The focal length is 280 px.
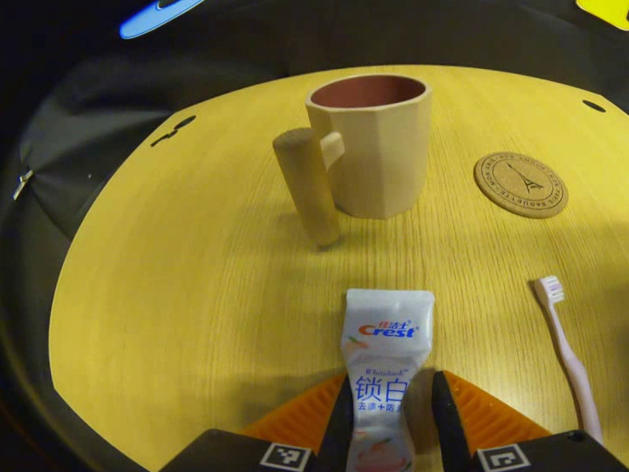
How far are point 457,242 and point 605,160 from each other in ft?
0.916

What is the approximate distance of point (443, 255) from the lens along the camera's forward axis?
168mm

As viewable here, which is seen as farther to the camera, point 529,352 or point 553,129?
point 553,129

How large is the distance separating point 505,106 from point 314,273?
14.31 inches

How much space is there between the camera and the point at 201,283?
0.213m

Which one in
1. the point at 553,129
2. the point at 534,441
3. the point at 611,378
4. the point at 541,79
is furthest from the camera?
the point at 541,79

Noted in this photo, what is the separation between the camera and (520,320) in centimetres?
12.4

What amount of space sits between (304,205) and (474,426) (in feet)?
0.477

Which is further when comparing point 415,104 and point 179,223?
point 179,223

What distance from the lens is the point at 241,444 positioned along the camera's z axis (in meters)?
0.063

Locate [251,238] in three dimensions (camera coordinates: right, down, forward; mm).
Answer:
(-53, 1, 225)

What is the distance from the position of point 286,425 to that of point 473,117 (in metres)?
0.375

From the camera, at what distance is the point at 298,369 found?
5.90 inches

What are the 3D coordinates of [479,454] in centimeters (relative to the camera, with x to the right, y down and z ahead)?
(4.2, 7.3, 4.4)

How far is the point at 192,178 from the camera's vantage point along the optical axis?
31.9 centimetres

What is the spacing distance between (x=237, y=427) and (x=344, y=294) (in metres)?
0.130

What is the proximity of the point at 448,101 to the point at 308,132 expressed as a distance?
297 mm

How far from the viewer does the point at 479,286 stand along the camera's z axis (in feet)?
0.482

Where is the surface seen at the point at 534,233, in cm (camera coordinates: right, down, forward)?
(16.2, -0.7, 15.7)

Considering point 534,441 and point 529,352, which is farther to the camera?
point 529,352

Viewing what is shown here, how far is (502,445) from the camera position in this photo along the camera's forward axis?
48 millimetres

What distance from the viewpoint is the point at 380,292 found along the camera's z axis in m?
0.154

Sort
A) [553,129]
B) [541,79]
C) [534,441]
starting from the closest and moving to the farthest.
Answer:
[534,441], [553,129], [541,79]
